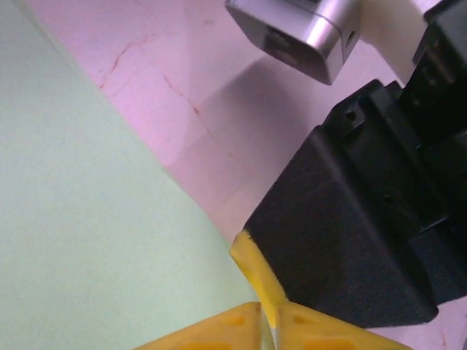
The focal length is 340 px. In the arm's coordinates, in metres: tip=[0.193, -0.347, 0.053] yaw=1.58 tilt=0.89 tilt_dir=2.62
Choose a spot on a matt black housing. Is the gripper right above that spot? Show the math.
Matt black housing: at (348, 238)
Where the gripper would land: (213, 313)
Offset right in the picture ≈ 0.013 m
Offset up in the picture ≈ 0.021 m
Picture right, in the arm's axes = (cos(yaw), sin(yaw)) = (cos(1.58), sin(1.58)) = (-0.009, 1.000)
Picture up, in the arm's axes = (-sin(yaw), cos(yaw)) = (-1.000, -0.009)
Move = offset right × picture right + offset up × picture up = 0.013 × (-0.009, 1.000) + 0.021 × (-1.000, -0.009) = (-0.021, 0.013) m
New position = tip + move = (0.193, -0.347) + (-0.021, 0.013) = (0.172, -0.334) m
Length of the move = √((-0.021)² + 0.013²) = 0.025 m
Lined up (within 0.02 m)? 0.025 ≥ 0.02, so no
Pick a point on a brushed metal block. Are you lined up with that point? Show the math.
Brushed metal block: at (297, 28)
Where the gripper would land: (213, 313)
Offset right in the picture ≈ 0.002 m
Offset up in the picture ≈ 0.086 m
Picture right, in the arm's axes = (cos(yaw), sin(yaw)) = (cos(1.58), sin(1.58)) = (-0.009, 1.000)
Picture up, in the arm's axes = (-sin(yaw), cos(yaw)) = (-1.000, -0.009)
Move = offset right × picture right + offset up × picture up = 0.002 × (-0.009, 1.000) + 0.086 × (-1.000, -0.009) = (-0.086, 0.001) m
New position = tip + move = (0.193, -0.347) + (-0.086, 0.001) = (0.107, -0.346) m
Length of the move = √((-0.086)² + 0.001²) = 0.086 m
Lined up (within 0.02 m)? 0.086 ≥ 0.02, so no
